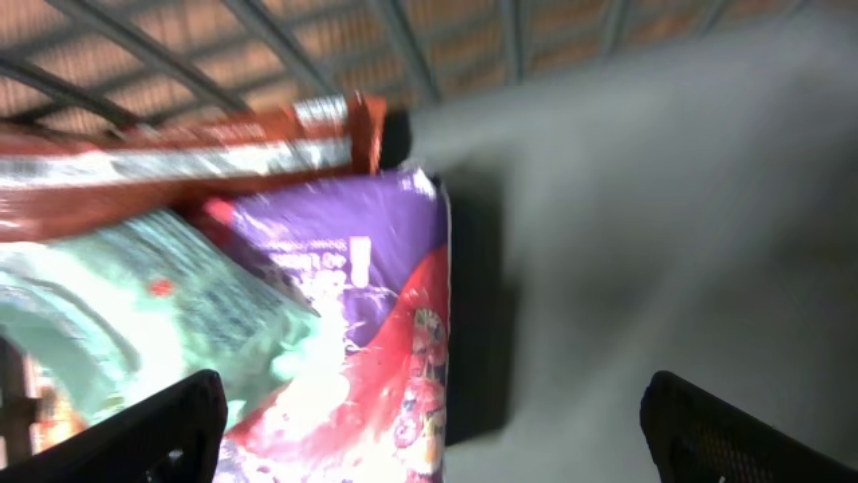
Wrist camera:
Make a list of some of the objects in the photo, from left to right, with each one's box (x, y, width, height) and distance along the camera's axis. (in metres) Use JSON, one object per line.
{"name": "brown snack bag", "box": [0, 95, 385, 146], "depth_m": 0.137}
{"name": "black wire rack", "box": [0, 0, 810, 131], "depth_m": 0.127}
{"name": "green plastic package", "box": [0, 211, 343, 216], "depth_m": 0.135}
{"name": "purple and red snack bag", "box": [188, 170, 261, 313], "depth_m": 0.152}

